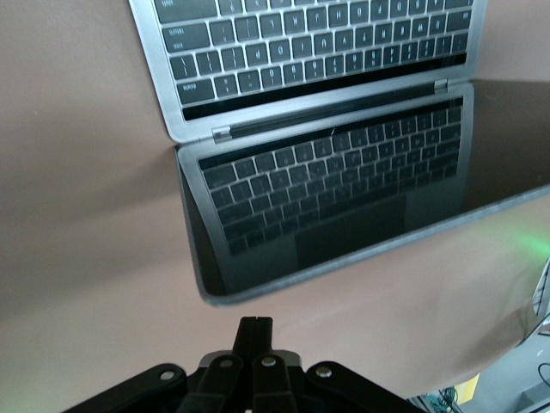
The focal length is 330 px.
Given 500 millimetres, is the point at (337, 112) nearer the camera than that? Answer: Yes
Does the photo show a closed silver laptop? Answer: No
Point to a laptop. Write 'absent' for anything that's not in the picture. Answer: (344, 198)
